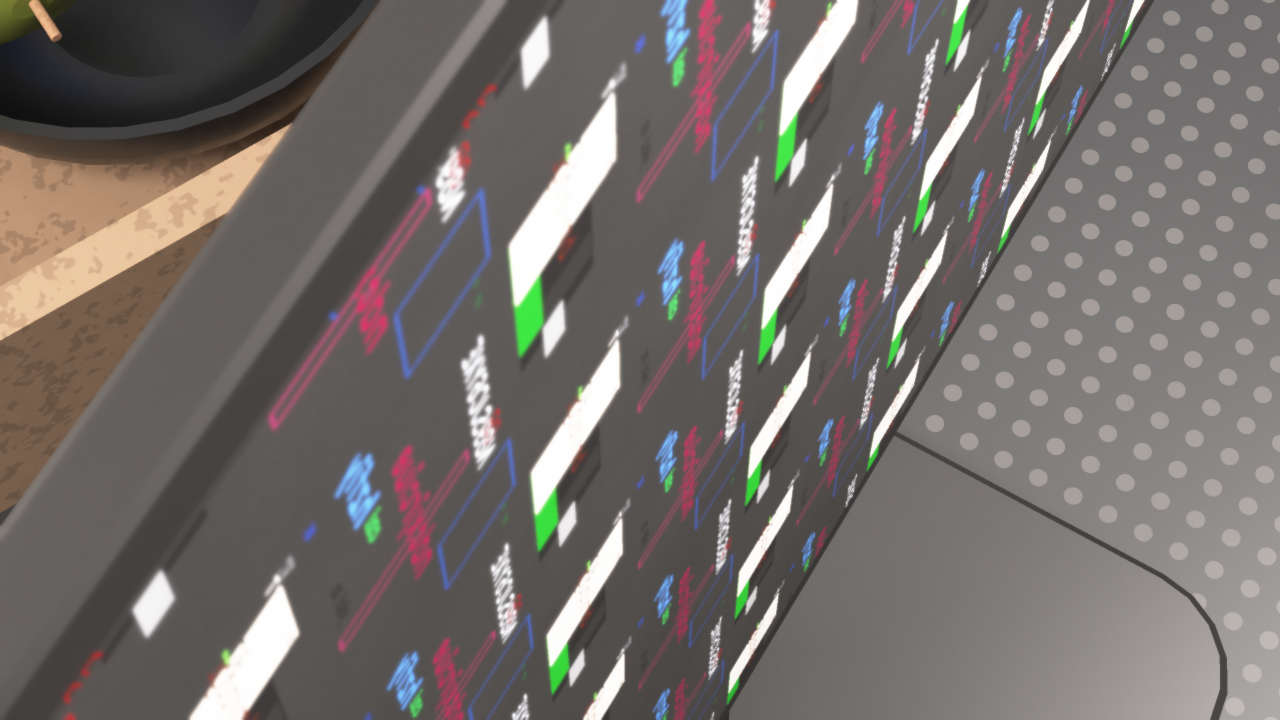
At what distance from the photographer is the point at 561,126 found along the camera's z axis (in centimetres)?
24.0

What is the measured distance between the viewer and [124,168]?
68.9 centimetres

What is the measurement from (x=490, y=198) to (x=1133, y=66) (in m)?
0.49

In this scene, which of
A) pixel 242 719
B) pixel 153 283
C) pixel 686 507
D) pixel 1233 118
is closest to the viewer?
pixel 242 719

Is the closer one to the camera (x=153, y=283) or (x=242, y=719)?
(x=242, y=719)

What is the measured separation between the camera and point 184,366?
0.655ft

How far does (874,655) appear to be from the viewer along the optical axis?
2.076ft

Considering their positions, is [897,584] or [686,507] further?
[897,584]

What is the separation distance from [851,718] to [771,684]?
0.062 ft

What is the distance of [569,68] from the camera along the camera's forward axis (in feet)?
0.77

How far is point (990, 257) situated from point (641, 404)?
23.5 cm

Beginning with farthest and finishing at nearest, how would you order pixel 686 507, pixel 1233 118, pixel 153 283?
pixel 1233 118
pixel 153 283
pixel 686 507

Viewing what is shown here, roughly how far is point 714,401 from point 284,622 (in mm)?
132

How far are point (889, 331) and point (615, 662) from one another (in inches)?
4.11

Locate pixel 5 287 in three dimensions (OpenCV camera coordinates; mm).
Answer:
(-131, -15, 597)

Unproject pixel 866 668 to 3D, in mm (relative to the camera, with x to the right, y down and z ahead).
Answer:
(50, 68, 632)

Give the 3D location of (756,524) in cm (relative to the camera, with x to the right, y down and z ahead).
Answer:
(1.8, 2.5, 44.5)

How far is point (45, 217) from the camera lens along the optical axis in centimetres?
68.4

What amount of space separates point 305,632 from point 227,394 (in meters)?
0.05

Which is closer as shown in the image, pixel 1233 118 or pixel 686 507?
pixel 686 507

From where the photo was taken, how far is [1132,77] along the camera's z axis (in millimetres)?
702

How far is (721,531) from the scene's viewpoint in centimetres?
41.8

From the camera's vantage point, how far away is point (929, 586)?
25.17 inches
